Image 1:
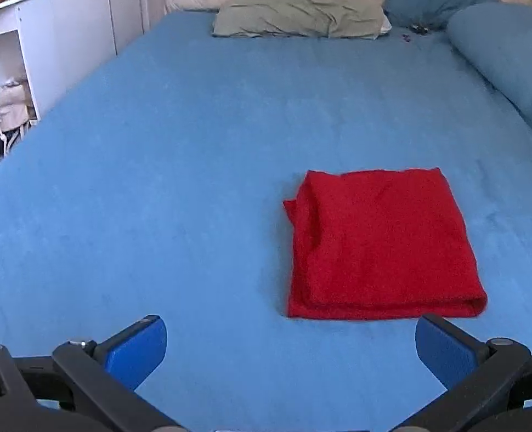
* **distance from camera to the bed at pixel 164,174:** 65.7cm
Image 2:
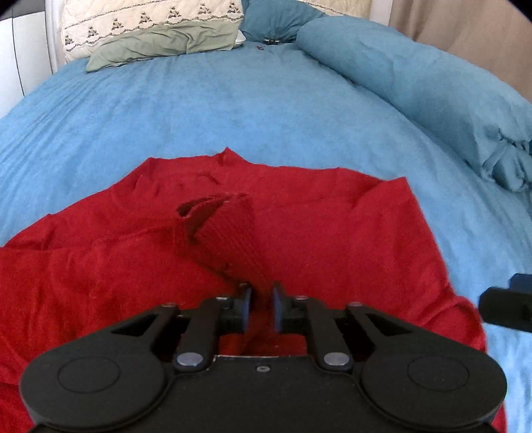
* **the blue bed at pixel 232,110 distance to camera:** 36.0cm
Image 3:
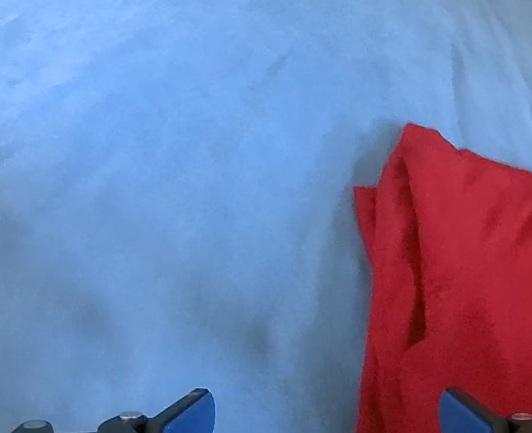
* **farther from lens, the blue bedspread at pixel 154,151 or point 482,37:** point 482,37
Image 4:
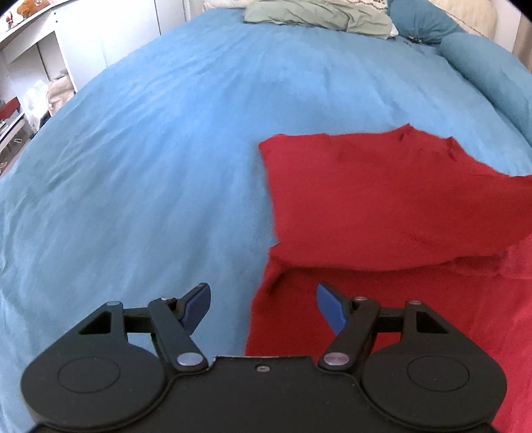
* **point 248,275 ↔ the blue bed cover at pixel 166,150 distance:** 18.5cm
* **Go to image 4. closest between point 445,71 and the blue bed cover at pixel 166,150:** the blue bed cover at pixel 166,150
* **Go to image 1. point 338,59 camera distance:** 113.7cm
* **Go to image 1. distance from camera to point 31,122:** 109.2cm
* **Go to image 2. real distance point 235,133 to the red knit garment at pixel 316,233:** 19.1cm
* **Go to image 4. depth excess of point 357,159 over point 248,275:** 6.6cm
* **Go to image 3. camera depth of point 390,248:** 24.8cm
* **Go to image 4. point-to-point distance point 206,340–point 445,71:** 96.0cm
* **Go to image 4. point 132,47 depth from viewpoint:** 71.2cm
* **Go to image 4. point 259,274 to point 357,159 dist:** 16.7cm
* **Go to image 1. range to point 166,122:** 81.5cm
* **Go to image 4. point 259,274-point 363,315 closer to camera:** point 363,315
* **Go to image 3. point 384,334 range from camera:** 21.3cm
